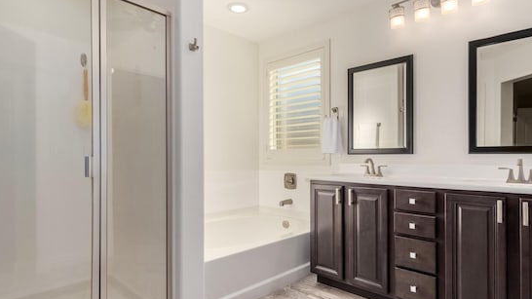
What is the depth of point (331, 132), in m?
2.984
